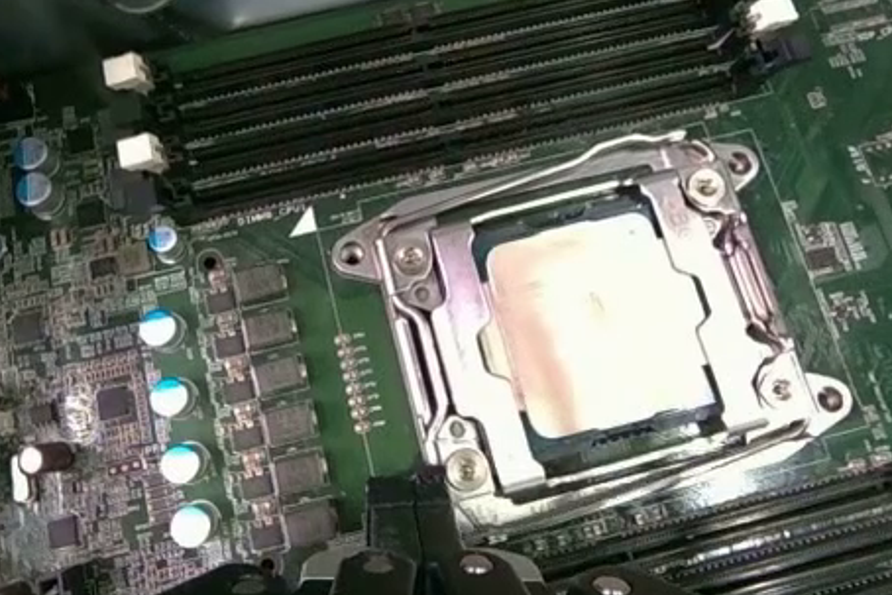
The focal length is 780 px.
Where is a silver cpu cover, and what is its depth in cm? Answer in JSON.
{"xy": [582, 303], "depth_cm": 16.8}
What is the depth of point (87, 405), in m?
0.170
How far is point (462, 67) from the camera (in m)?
0.188
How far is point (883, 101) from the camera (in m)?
0.189
